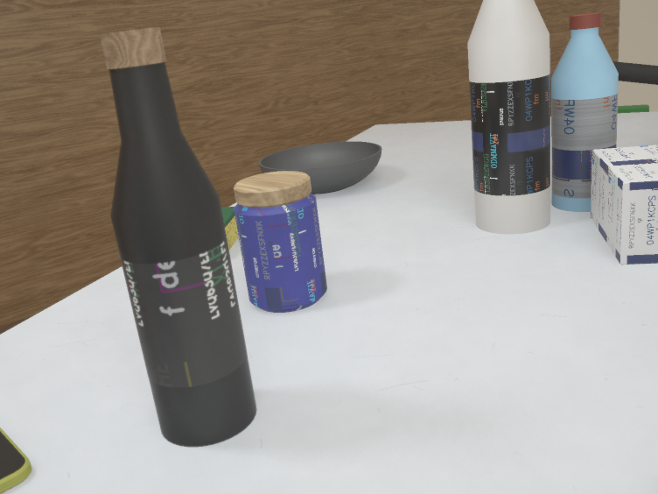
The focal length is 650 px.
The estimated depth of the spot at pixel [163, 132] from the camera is 33.6 cm.
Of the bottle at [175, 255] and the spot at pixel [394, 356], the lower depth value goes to the bottle at [175, 255].
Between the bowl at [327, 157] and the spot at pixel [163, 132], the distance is 66.3 cm.
